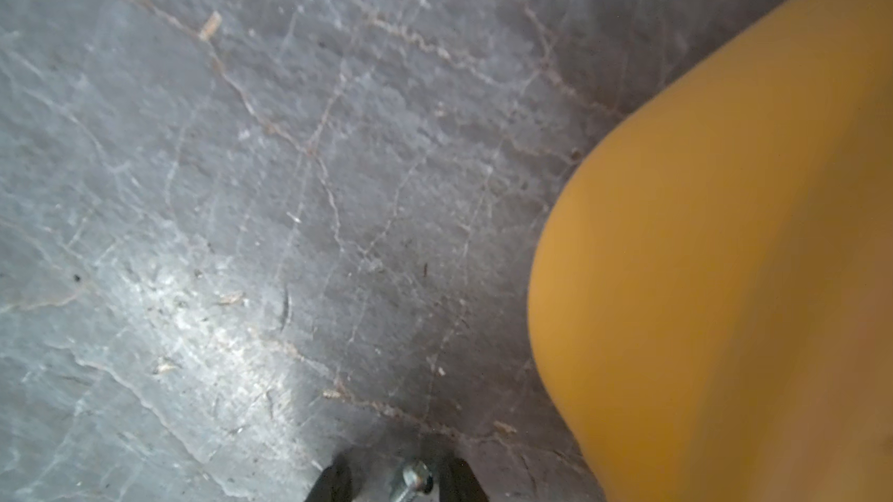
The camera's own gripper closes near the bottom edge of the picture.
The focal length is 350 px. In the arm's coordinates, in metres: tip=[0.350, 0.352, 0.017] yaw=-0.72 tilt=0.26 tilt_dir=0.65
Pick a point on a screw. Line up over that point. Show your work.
Screw: at (415, 483)
Spot straight below the gripper: (398, 490)
Gap right in the picture ≈ 0.004 m
Gap up in the picture ≈ 0.003 m
Picture right, in the arm's axes = (cos(yaw), sin(yaw)) = (cos(-0.72), sin(-0.72)) = (0.752, -0.659)
Picture up, in the arm's axes = (-sin(yaw), cos(yaw)) = (0.659, 0.752)
Move = gap right × picture right + gap up × picture up = 0.004 × (0.752, -0.659) + 0.003 × (0.659, 0.752) = (0.005, 0.000) m
Target = tip + move = (0.350, 0.352) + (0.005, 0.000) = (0.355, 0.352) m
Distance to move = √(0.005² + 0.000²) = 0.005 m
Lined up already (within 0.02 m)? 0.005 < 0.02, so yes
